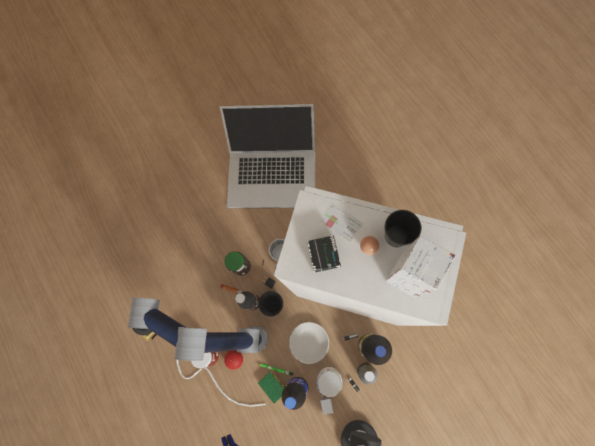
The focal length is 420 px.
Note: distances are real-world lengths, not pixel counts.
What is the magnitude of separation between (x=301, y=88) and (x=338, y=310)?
36.41 inches

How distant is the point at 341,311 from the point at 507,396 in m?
0.62

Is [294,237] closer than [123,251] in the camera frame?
Yes

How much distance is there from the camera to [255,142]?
165.9cm

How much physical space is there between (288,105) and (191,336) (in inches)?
35.84

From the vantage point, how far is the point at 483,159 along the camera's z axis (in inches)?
64.29

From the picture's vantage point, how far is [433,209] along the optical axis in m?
1.60

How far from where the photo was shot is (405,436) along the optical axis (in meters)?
1.42

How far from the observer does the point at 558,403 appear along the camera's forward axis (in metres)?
1.41

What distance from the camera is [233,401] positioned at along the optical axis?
58.38 inches

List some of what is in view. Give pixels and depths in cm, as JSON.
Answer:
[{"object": "bowl", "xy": [309, 343], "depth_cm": 151.3}, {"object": "bottle", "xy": [294, 393], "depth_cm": 126.2}]

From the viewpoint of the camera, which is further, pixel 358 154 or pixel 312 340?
pixel 358 154

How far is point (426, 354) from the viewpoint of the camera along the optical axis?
1.48 meters

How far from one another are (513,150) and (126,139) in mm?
1570

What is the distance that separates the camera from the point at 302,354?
150.0cm

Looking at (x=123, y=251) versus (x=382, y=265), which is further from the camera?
(x=123, y=251)

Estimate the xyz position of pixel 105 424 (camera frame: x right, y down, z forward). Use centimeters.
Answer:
(-68.7, 72.4, 150.2)

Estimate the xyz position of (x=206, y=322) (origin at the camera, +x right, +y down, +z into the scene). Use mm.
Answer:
(-340, 370, 1562)
